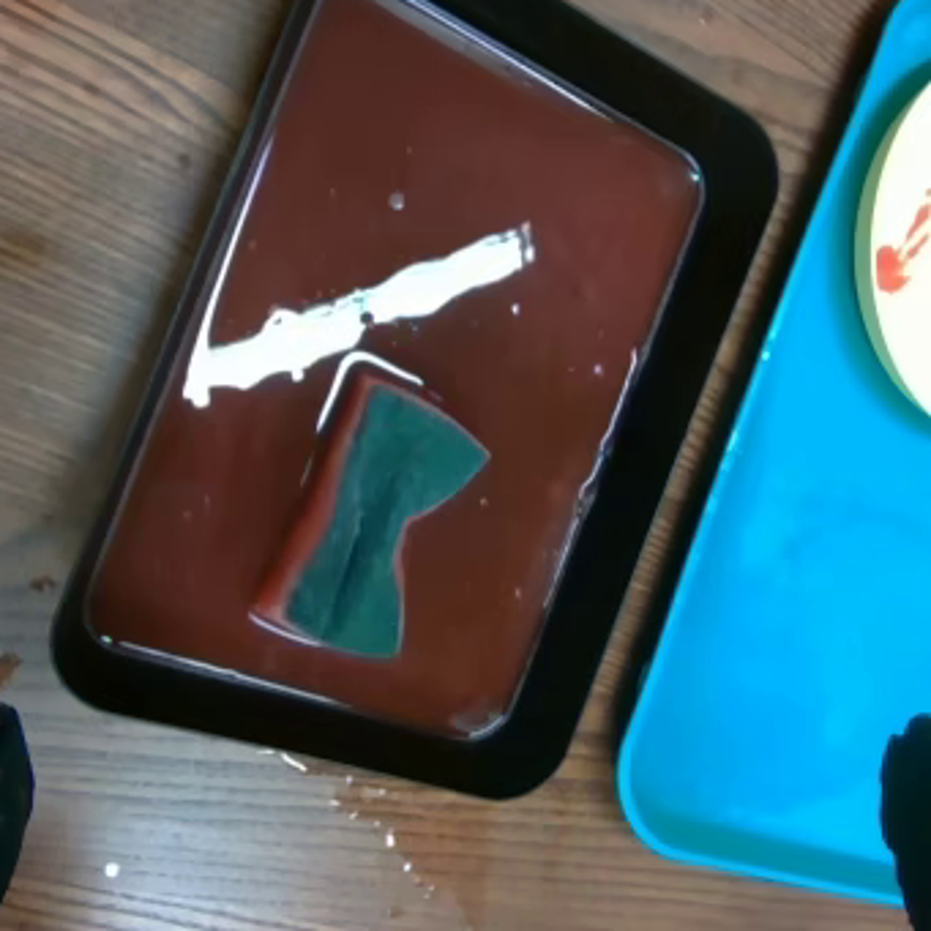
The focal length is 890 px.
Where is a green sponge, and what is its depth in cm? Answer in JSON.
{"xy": [405, 457], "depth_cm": 32.3}
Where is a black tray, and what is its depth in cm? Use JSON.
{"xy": [495, 765], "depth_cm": 34.7}
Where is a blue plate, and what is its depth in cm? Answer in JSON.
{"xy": [847, 615], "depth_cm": 42.0}
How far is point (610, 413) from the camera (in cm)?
36.3
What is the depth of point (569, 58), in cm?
32.7
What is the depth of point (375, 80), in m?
0.314
